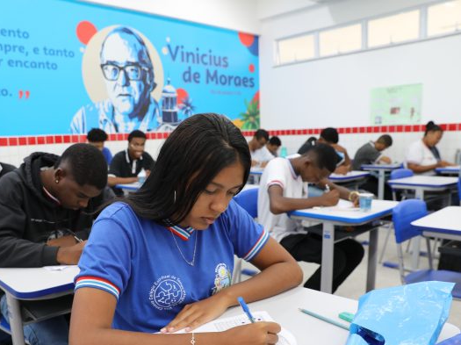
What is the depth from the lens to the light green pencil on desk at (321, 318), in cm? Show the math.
Edge pixels: (299, 309), (349, 328)
True size across the line of sight ~ 14.0 cm
Apparent size = sqrt((349 - 299)**2 + (328 - 309)**2) = 53 px
Focal length ~ 410 px
Depth = focal length * true size / apparent size = 410 * 14.0 / 53 = 108.3 cm
